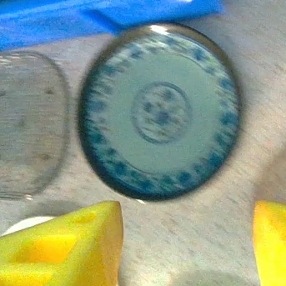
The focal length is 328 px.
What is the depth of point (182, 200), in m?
0.274
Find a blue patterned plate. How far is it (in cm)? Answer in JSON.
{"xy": [160, 112], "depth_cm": 28.6}
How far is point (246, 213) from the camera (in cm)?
25.8
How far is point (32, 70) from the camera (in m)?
0.339
